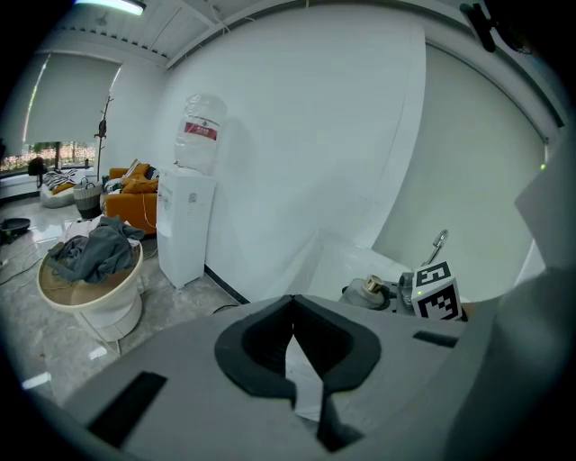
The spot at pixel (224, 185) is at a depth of 84.0 cm.
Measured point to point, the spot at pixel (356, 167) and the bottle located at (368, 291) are 52.5 cm apart.
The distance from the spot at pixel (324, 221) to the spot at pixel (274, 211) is 26.8 cm.
